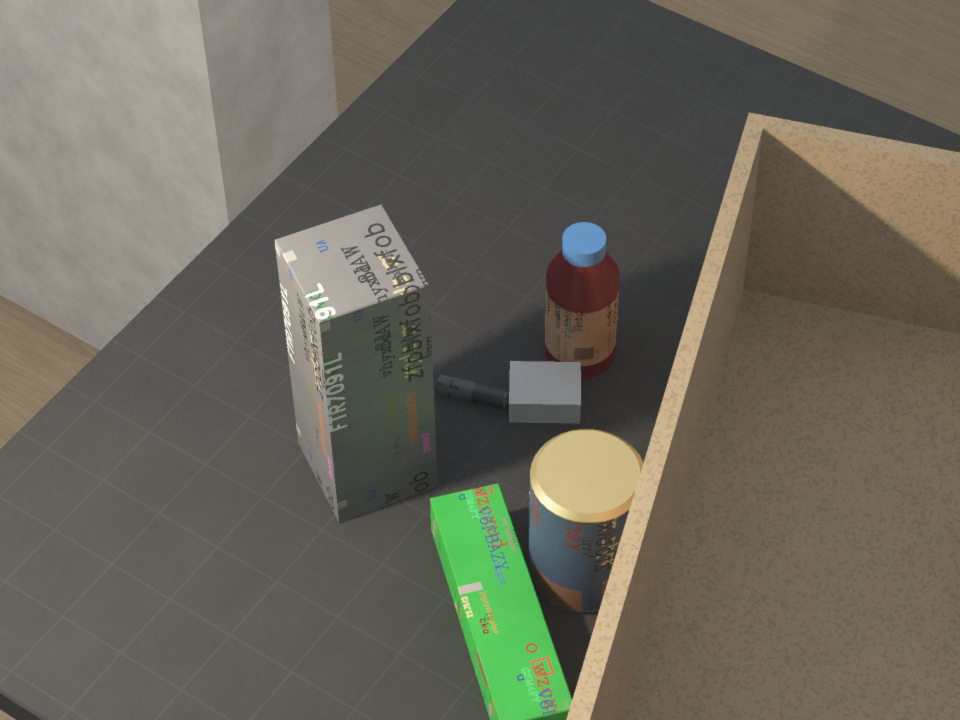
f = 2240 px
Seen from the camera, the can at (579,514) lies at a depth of 1.41 m.
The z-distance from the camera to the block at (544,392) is 1.58 m.
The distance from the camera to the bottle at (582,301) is 1.55 m.
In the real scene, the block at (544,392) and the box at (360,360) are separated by 0.20 m, point to point.
